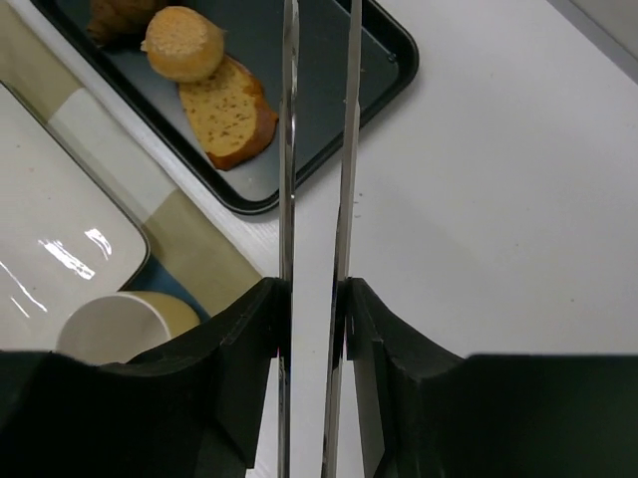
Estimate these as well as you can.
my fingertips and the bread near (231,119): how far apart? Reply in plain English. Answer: The gap between the jaw tips and the bread near (231,119) is about 259 mm.
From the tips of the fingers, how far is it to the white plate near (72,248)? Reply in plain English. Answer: The gap from the gripper tips to the white plate near (72,248) is around 304 mm.
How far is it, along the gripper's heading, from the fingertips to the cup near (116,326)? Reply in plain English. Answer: Projected onto the approach axis, the distance from the fingertips to the cup near (116,326) comes to 48 mm.
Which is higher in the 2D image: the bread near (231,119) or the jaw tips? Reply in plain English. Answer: The bread near (231,119) is higher in the 2D image.
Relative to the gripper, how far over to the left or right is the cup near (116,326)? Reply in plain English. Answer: Laterally, the cup near (116,326) lies away from the gripper tips by 147 mm to the left.
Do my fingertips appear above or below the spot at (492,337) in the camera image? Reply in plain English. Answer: The fingertips appear above the spot at (492,337) in the camera image.
